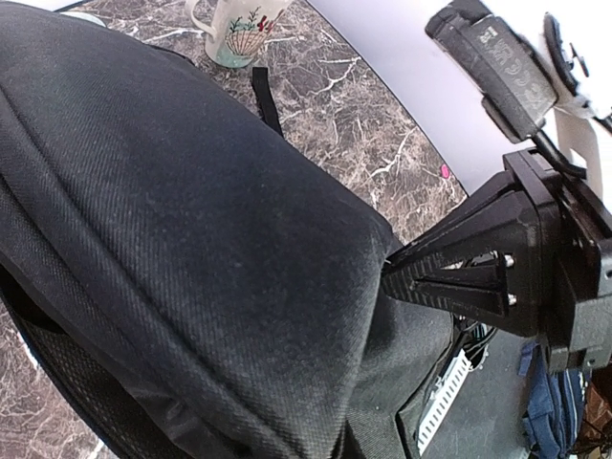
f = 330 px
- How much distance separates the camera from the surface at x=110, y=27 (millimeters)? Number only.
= 349
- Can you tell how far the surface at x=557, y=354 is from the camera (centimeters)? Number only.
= 9
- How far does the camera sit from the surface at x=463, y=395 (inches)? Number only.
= 17
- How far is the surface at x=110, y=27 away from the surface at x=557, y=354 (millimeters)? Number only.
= 558
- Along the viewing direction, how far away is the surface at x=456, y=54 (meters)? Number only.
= 0.09
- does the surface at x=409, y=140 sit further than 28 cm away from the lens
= Yes.
